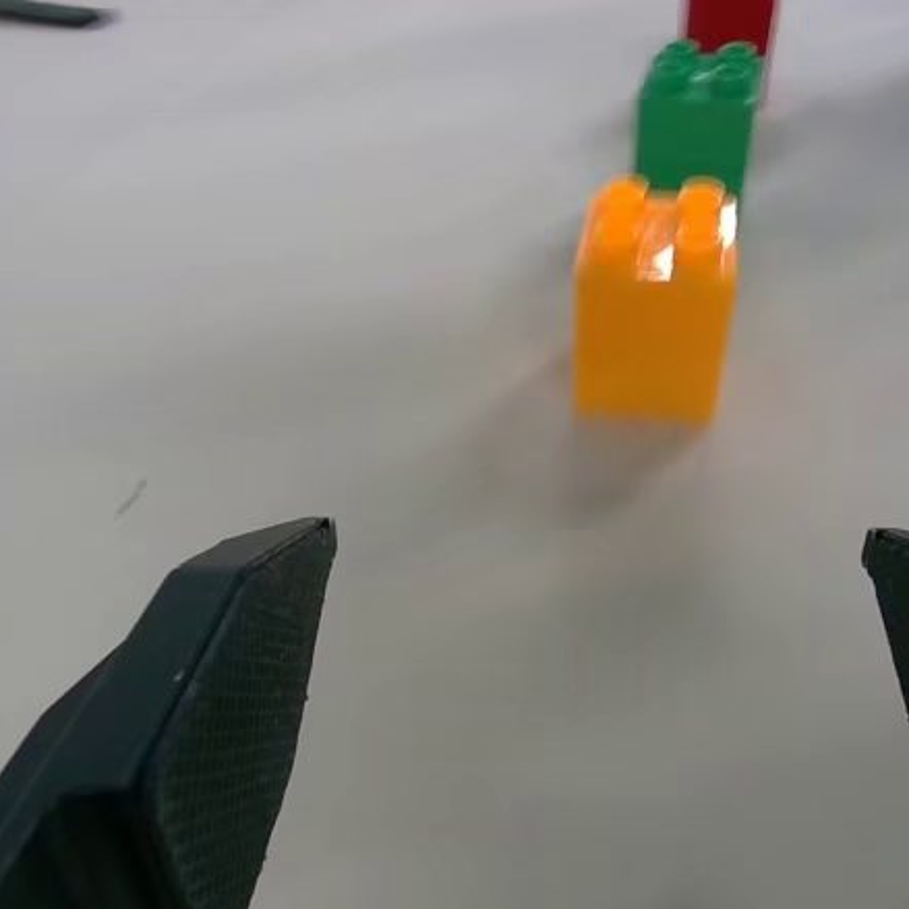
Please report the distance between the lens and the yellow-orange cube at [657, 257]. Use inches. about 6.9 in
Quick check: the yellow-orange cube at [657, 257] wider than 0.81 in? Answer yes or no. yes
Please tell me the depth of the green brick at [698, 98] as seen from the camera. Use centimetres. about 22.8 cm
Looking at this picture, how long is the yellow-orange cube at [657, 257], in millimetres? about 53 mm
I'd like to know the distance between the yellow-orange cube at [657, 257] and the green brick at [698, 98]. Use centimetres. about 8.4 cm
